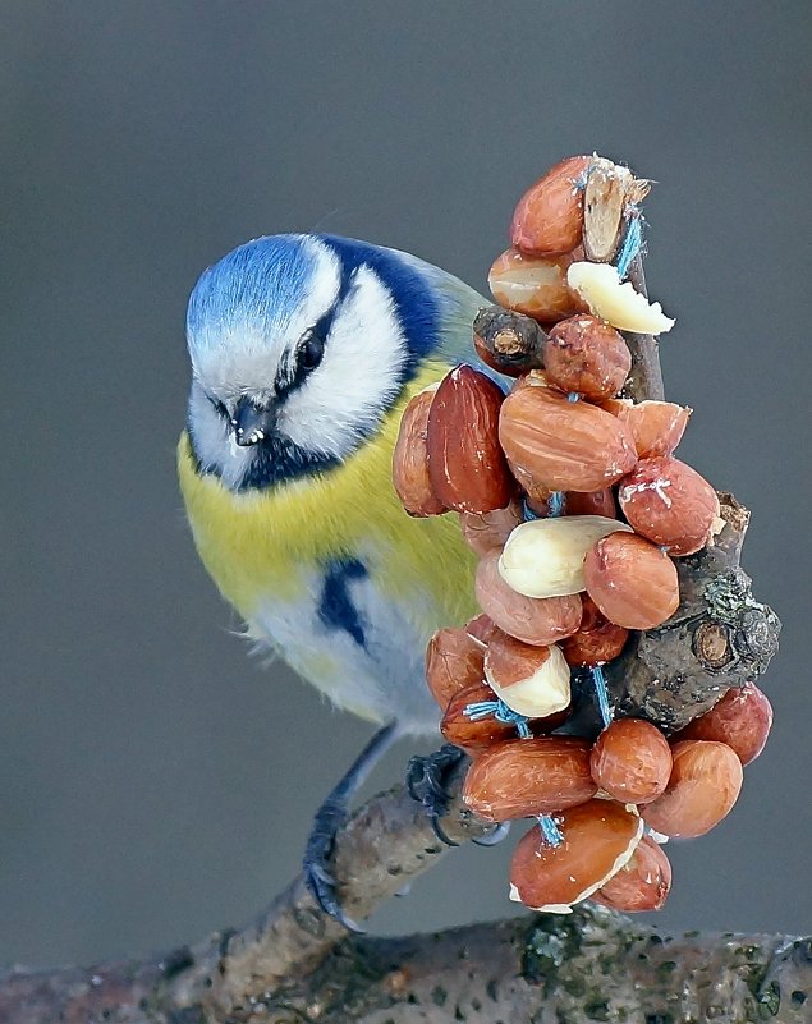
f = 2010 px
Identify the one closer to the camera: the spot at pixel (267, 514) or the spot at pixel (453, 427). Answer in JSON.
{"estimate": "spot at pixel (453, 427)"}

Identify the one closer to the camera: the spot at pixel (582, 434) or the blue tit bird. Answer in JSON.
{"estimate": "spot at pixel (582, 434)"}

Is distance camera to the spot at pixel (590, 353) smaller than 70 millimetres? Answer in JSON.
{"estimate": false}

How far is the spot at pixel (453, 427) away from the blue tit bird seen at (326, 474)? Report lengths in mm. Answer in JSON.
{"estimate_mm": 61}

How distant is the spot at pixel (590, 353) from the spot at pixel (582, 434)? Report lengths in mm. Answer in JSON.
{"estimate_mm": 6}

